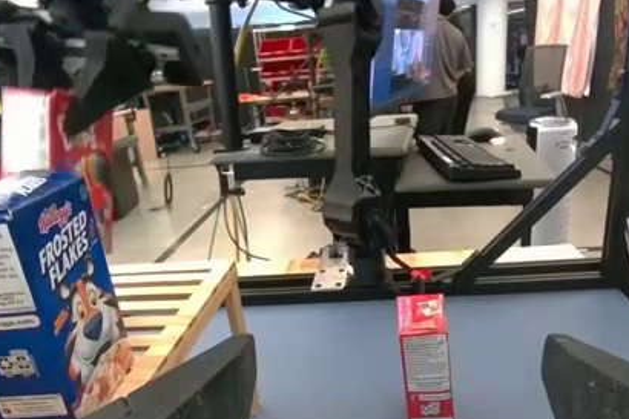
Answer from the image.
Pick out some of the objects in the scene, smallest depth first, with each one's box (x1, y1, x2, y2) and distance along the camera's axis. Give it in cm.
- black keyboard: [417, 135, 522, 181], 116.5 cm
- black computer mouse: [468, 127, 503, 143], 146.8 cm
- black office chair: [496, 45, 568, 127], 479.8 cm

